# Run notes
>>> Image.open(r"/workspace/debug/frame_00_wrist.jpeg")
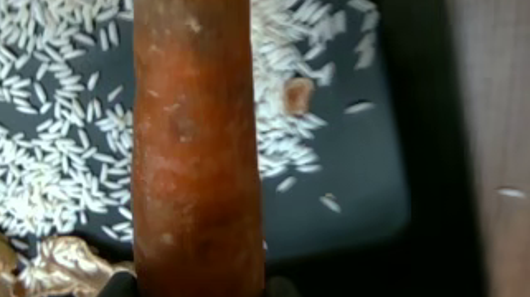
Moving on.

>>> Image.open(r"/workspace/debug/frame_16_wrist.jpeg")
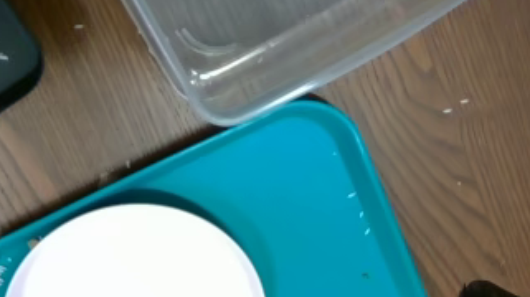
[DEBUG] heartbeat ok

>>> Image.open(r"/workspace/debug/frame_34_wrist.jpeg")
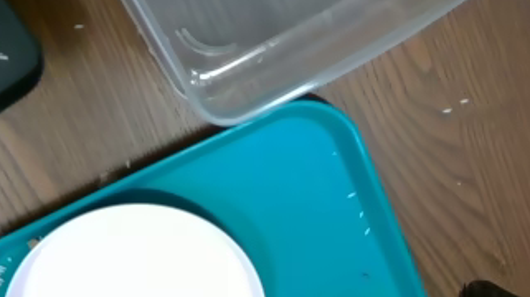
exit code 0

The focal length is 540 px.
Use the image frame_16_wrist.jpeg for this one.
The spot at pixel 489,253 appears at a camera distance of 46.1 centimetres.
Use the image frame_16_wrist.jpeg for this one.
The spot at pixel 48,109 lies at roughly 34.4 centimetres from the camera.
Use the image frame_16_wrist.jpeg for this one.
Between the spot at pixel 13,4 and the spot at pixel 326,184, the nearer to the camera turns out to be the spot at pixel 13,4.
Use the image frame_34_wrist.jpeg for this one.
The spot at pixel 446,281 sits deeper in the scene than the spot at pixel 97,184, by 9.3 centimetres.
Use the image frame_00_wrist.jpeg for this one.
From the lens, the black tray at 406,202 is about 16.9 centimetres away.
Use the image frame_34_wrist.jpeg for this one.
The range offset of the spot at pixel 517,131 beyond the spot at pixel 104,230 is 7.9 centimetres.
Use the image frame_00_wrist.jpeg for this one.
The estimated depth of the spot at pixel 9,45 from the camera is 14.3 centimetres.
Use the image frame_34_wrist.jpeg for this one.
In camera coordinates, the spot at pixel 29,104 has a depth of 34.0 centimetres.
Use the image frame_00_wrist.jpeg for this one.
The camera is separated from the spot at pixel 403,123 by 15.5 centimetres.
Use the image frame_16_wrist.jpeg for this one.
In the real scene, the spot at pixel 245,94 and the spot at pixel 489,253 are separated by 24.6 centimetres, point to point.
